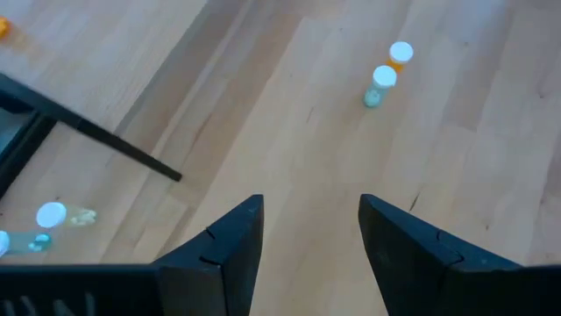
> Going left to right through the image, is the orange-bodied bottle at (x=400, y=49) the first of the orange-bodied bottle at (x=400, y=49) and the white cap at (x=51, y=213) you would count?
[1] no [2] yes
[1]
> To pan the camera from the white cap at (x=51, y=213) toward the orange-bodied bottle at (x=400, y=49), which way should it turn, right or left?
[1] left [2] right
[2]
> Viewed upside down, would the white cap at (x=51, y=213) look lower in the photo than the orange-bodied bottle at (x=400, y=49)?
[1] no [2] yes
[1]
